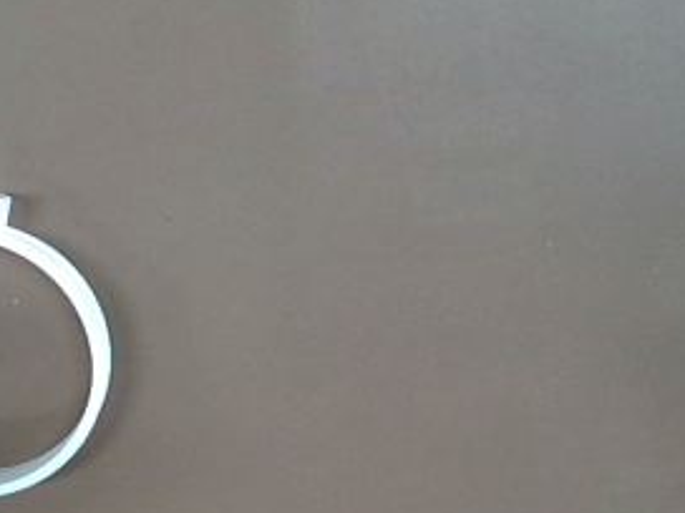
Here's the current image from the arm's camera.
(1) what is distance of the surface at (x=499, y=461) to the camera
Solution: 59 cm
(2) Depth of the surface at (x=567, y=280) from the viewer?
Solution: 58 cm
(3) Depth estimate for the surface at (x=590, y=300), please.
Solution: 58 cm
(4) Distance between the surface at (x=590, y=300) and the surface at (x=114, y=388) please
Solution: 28 cm
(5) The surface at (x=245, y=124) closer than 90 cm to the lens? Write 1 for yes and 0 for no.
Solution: 1
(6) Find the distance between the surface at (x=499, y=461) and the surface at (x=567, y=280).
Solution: 11 cm
